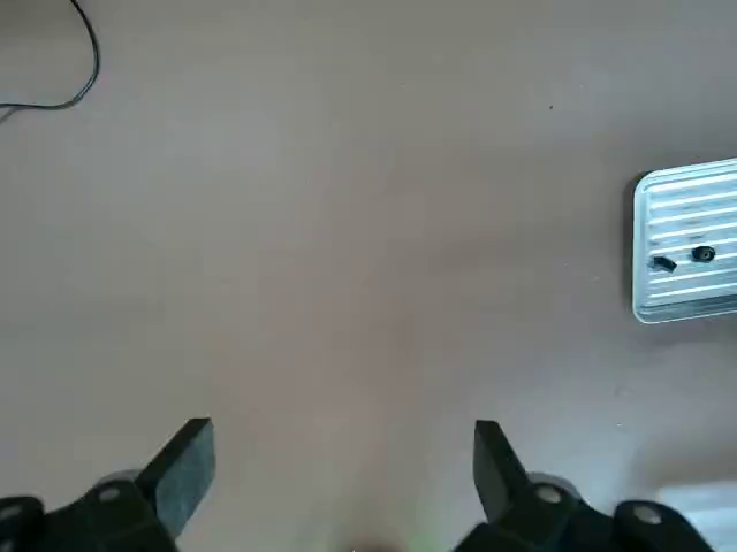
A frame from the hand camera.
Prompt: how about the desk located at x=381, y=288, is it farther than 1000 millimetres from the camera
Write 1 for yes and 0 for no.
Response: 0

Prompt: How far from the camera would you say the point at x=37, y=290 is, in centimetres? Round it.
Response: About 58 centimetres.

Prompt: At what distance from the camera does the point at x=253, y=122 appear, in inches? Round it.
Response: About 21 inches.

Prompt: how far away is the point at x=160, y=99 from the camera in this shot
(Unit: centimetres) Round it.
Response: About 52 centimetres.

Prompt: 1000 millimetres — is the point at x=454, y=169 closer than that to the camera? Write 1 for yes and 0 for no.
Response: 1

